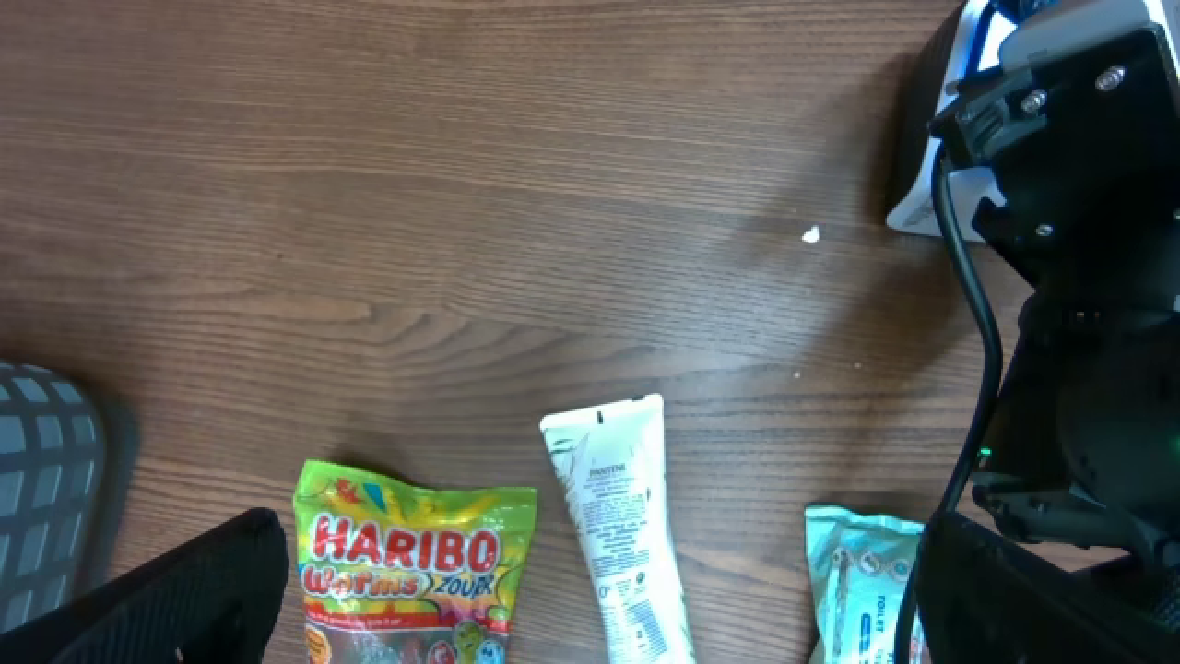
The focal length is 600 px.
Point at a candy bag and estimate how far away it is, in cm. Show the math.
Location: (412, 552)
Opposite edges: (299, 562), (524, 562)
Apparent size = 524 − 299 = 225 px
Actual size ≈ 12.9 cm
Distance from the camera = focal length × actual size ÷ apparent size = 600 × 12.9 ÷ 225 = 34.4 cm
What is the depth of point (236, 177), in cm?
40.9
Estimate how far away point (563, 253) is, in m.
0.392
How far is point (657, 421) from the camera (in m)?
0.368
